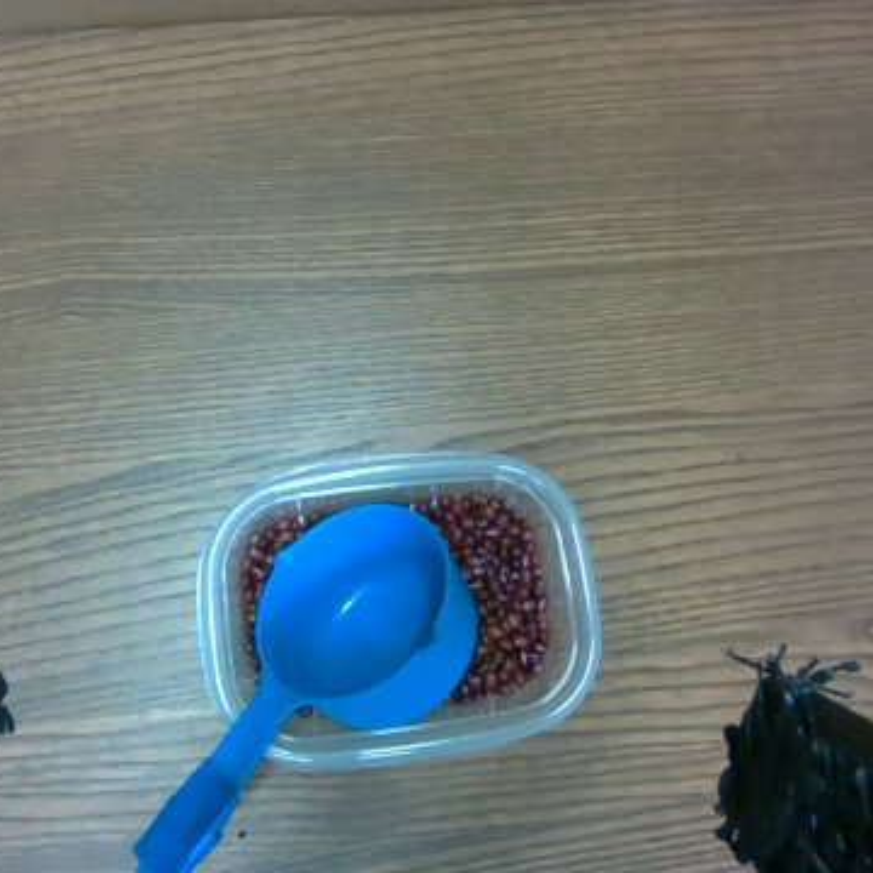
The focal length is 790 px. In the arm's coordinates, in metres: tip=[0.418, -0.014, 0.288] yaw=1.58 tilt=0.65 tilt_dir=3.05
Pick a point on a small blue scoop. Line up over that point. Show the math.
Small blue scoop: pixel (367, 617)
Spot straight below the gripper: (324, 643)
Offset right in the image ≈ 0.015 m
Offset up in the image ≈ 0.010 m
Image right, in the arm's axes = (cos(yaw), sin(yaw)) = (cos(1.58), sin(1.58)) = (-0.009, 1.000)
Image up, in the arm's axes = (-sin(yaw), cos(yaw)) = (-1.000, -0.009)
Move = offset right * image right + offset up * image up = 0.015 * (-0.009, 1.000) + 0.010 * (-1.000, -0.009) = (-0.010, 0.015) m
Target = tip + move = (0.418, -0.014) + (-0.010, 0.015) = (0.408, 0.001) m
Distance to move = sqrt((-0.010)^2 + 0.015^2) = 0.018 m
Lined up already (within 0.02 m)? 0.018 < 0.02, so yes
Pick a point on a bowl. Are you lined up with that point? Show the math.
Bowl: pixel (331, 486)
Spot straight below the gripper: (324, 643)
Offset right in the image ≈ 0.002 m
Offset up in the image ≈ 0.062 m
Image right, in the arm's axes = (cos(yaw), sin(yaw)) = (cos(1.58), sin(1.58)) = (-0.009, 1.000)
Image up, in the arm's axes = (-sin(yaw), cos(yaw)) = (-1.000, -0.009)
Move = offset right * image right + offset up * image up = 0.002 * (-0.009, 1.000) + 0.062 * (-1.000, -0.009) = (-0.062, 0.001) m
Target = tip + move = (0.418, -0.014) + (-0.062, 0.001) = (0.356, -0.013) m
Distance to move = sqrt((-0.062)^2 + 0.001^2) = 0.062 m
Lined up (within 0.02 m)? 0.062 >= 0.02, so no
